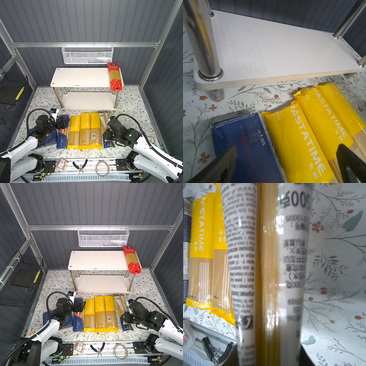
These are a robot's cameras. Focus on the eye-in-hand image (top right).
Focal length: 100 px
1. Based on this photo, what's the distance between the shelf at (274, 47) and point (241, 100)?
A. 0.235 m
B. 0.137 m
B.
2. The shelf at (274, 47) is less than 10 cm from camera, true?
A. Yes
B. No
B.
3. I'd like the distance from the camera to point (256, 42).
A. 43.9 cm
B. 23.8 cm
B.
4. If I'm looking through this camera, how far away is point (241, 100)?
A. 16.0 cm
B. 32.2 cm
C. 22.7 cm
C.
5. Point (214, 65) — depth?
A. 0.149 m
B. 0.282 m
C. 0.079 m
A.
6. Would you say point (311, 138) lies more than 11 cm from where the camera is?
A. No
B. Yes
B.
